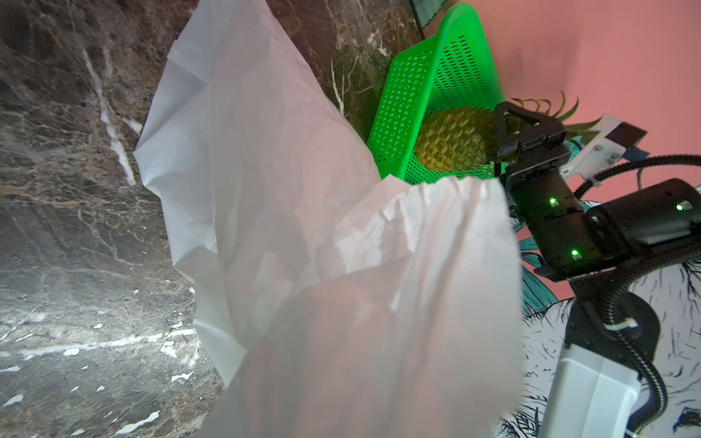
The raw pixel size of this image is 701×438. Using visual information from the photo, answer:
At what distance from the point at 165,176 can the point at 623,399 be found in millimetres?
445

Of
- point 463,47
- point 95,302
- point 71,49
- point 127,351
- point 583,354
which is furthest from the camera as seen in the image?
point 463,47

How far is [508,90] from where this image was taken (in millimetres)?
459

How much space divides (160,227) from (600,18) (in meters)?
0.56

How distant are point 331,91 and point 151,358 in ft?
1.04

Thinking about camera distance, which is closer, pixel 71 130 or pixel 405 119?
pixel 71 130

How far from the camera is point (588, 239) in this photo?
0.851 feet

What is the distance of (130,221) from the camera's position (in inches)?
7.59

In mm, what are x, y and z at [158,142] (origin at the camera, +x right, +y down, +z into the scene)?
(-140, -49, 185)

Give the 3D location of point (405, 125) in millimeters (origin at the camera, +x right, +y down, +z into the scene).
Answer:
(73, -97, 295)

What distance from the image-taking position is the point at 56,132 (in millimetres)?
157

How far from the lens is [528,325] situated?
649 mm

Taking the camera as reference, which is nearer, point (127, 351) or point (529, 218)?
point (127, 351)

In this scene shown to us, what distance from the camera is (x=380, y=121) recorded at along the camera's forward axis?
339 millimetres

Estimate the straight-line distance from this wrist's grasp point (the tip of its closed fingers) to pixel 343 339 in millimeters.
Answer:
12

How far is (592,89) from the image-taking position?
39.3 cm

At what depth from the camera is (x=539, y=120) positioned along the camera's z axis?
29.5 cm

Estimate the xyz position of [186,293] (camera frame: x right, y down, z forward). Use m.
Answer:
(-0.149, 0.072, 0.233)

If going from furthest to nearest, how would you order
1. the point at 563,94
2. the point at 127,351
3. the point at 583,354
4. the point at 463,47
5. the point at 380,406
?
the point at 563,94 → the point at 463,47 → the point at 583,354 → the point at 127,351 → the point at 380,406

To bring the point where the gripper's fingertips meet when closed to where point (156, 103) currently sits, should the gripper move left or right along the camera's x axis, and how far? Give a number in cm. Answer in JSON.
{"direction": "left", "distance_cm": 14.2}

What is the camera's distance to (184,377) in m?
0.25

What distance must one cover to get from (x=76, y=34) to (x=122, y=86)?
0.03m

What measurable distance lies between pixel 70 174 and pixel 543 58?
58.2 centimetres

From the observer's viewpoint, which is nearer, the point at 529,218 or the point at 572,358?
the point at 572,358

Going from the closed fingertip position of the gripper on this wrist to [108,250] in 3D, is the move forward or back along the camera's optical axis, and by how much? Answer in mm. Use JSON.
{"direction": "forward", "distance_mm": 92}

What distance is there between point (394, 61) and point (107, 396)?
1.522 ft

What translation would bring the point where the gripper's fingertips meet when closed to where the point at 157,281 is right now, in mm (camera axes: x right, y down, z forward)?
(-163, 7, 119)
